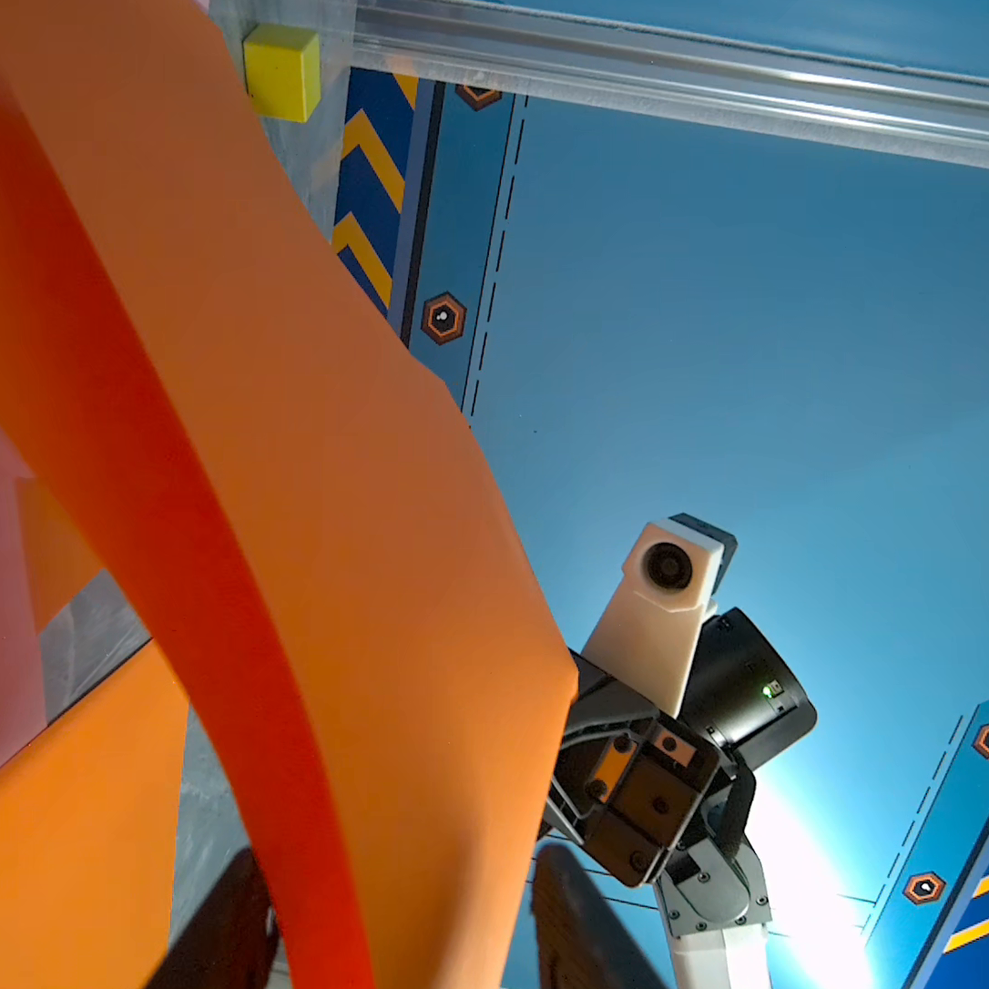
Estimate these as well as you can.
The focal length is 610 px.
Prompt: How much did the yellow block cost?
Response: The photo can't show what it cost.

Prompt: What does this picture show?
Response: A large orange object is held close to the camera between dark gripper fingers, above a blue work surface with another black robot arm and a small yellow cube in view.

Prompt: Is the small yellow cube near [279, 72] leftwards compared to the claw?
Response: Yes

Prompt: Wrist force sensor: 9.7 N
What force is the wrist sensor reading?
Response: 9.7 N

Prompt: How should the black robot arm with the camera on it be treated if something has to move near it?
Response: Keep clear and avoid bumping its camera.

